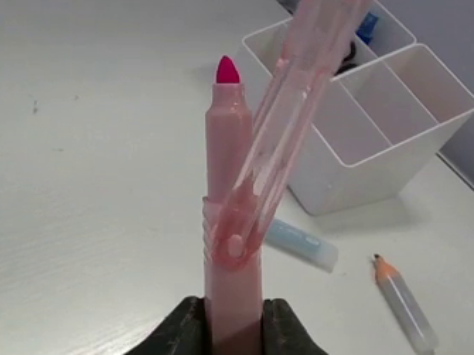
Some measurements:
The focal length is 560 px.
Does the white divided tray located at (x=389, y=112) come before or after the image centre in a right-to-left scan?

Before.

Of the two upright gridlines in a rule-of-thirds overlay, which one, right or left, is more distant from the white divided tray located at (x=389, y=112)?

Left.

